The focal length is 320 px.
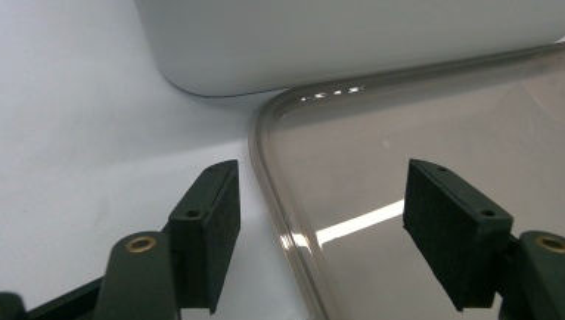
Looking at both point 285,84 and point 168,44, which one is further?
point 285,84

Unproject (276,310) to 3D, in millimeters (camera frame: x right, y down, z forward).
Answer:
(-2, 51, 108)

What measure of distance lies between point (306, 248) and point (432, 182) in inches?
2.27

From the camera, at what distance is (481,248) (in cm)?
6.5

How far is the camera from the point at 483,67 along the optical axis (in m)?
0.204

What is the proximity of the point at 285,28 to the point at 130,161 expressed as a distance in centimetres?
8.2

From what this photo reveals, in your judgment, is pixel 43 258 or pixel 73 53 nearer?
pixel 43 258

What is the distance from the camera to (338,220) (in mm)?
130

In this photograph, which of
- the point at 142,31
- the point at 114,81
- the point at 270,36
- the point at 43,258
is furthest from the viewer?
the point at 142,31

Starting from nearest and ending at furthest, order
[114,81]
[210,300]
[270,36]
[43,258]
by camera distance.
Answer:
[210,300]
[43,258]
[270,36]
[114,81]

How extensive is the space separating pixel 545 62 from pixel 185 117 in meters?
0.245

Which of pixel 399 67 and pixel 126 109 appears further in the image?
pixel 399 67

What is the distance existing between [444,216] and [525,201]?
0.359 feet

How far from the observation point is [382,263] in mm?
123

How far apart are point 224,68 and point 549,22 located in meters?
0.210

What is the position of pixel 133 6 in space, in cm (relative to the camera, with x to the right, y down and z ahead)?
(-8.5, -8.7, 18.3)

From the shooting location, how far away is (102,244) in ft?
0.365

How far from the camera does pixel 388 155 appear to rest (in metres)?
0.153

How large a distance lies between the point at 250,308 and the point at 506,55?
22.8 cm

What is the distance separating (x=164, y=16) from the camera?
116 millimetres

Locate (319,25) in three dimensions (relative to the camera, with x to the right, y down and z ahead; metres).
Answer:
(0.015, -0.055, 0.131)

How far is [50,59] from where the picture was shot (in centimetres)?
15.3

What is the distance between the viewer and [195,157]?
136 mm
